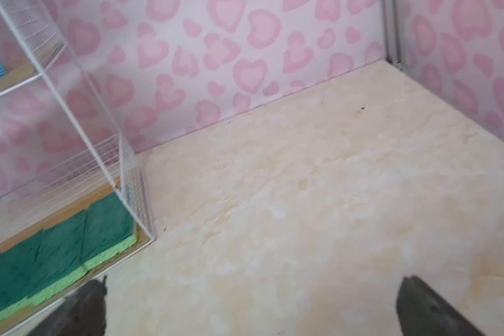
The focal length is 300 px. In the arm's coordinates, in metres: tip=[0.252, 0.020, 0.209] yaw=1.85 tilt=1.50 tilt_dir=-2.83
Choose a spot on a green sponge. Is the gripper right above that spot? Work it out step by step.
Green sponge: at (110, 226)
Going straight down, the gripper lands: below the image
Offset right in the image ≈ -0.274 m
Offset up in the image ≈ 0.243 m
Image right, in the arm's axes = (cos(yaw), sin(yaw)) = (cos(1.85), sin(1.85)) = (-0.276, 0.961)
Image up, in the arm's axes = (-sin(yaw), cos(yaw)) = (-0.961, -0.276)
Move = offset right · image right + offset up · image up = -0.274 · (-0.276, 0.961) + 0.243 · (-0.961, -0.276) = (-0.158, -0.330) m
New position = tip + move = (0.252, 0.020) + (-0.158, -0.330) = (0.094, -0.310) m
Distance to move = √((-0.158)² + (-0.330)²) = 0.366 m
Lined up (within 0.02 m)? 0.366 ≥ 0.02, so no
